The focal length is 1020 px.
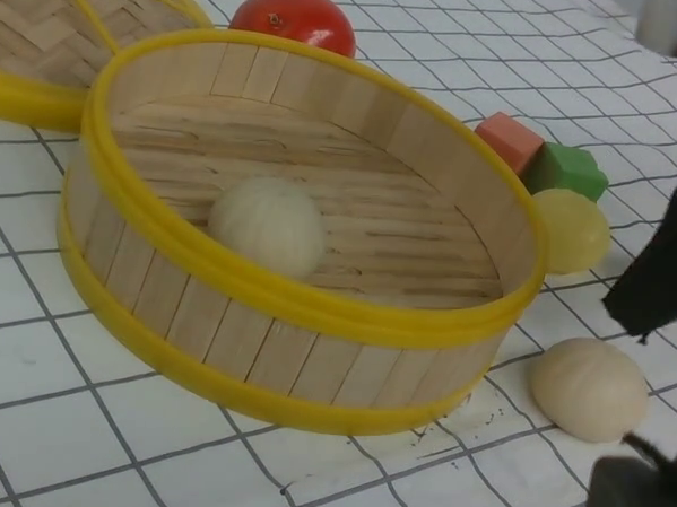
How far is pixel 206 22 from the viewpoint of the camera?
61.8 centimetres

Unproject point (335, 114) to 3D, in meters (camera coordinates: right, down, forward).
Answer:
(-0.002, -0.076, 0.561)

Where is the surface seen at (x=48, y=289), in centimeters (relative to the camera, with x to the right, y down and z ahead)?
(-12.1, 1.5, 41.6)

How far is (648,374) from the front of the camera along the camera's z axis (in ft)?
1.80

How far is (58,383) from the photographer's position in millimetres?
379

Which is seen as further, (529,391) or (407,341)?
(529,391)

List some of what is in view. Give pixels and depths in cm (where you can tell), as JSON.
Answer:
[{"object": "green block", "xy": [566, 172], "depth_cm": 61.1}, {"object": "orange-red cube", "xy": [509, 141]}, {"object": "pale yellow bun", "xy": [572, 230], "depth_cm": 58.3}]

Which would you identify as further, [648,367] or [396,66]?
[396,66]

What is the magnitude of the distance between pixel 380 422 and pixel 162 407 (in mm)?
93

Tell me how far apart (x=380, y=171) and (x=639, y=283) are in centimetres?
15.8

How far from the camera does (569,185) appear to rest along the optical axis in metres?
0.61

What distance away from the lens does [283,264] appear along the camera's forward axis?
418 millimetres

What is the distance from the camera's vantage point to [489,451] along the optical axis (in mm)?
455

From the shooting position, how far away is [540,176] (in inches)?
24.66

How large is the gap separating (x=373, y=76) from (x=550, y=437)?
208mm

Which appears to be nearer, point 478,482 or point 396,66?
point 478,482

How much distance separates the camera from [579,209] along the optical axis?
58.9 centimetres

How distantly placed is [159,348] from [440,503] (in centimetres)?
13.0
